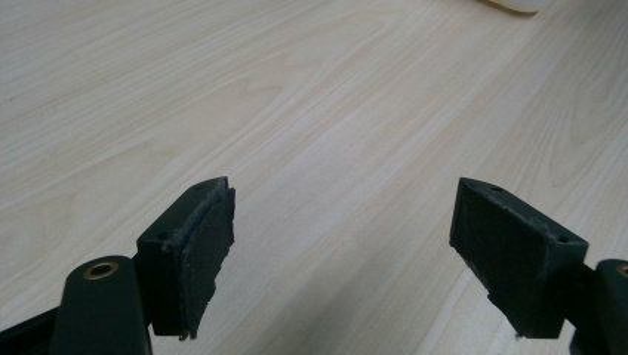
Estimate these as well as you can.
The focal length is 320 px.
(1) what depth is the surface at column 348, row 73 at
(Unit: inches)
Solution: 9
(2) Give the 3D distance separating the surface at column 185, row 188 and the surface at column 440, row 73. (Unit: inches)
Solution: 8
(3) Of the surface at column 68, row 93 and the surface at column 448, row 324, which sits deeper in the scene?
Solution: surface at column 68, row 93
(4) Seen from the camera, which is farther off, the surface at column 440, row 73 or the surface at column 185, row 188?
Solution: surface at column 440, row 73
